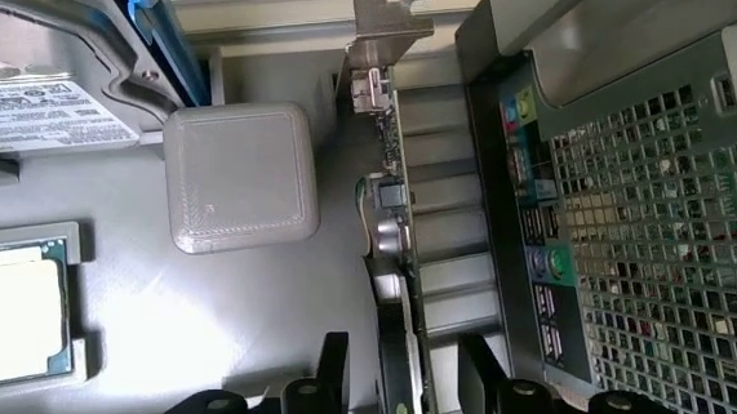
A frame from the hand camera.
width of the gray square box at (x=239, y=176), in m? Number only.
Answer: 0.028
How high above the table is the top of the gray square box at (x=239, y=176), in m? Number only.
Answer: 0.141
